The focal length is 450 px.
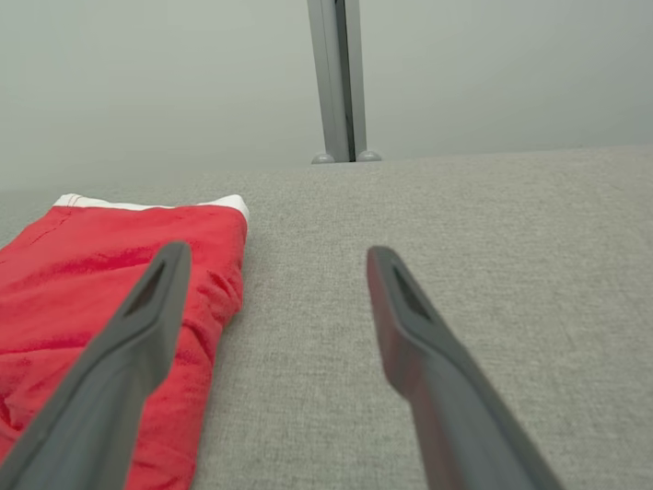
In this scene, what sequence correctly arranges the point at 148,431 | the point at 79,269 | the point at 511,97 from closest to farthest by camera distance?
the point at 148,431 → the point at 79,269 → the point at 511,97

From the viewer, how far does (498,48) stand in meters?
0.588

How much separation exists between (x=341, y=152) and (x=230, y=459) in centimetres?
58.0

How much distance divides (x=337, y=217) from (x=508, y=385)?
0.521 feet

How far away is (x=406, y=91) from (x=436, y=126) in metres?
0.068

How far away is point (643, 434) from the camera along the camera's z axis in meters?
0.172

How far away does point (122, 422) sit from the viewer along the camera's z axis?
0.222 feet

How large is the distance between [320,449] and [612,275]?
0.173 m

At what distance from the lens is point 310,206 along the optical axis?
0.333m

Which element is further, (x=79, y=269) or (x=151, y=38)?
(x=151, y=38)

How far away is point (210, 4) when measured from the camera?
0.594 meters

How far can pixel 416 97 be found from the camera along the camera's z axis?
25.19 inches

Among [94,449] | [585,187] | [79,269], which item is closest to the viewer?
[94,449]

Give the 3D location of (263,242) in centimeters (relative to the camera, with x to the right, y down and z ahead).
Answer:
(-4.2, -0.2, 29.6)

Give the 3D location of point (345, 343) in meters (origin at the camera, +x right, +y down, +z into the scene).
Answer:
(0.009, 0.047, 0.217)

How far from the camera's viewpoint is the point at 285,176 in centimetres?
39.9

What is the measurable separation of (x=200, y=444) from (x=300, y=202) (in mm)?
199

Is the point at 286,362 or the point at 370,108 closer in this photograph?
the point at 286,362

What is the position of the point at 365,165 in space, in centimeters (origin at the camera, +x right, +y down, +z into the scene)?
(3.4, -7.1, 39.9)

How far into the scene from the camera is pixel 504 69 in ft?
1.979

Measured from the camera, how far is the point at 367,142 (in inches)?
27.18

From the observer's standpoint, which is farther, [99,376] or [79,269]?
[79,269]

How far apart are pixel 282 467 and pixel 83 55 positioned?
2.341 ft
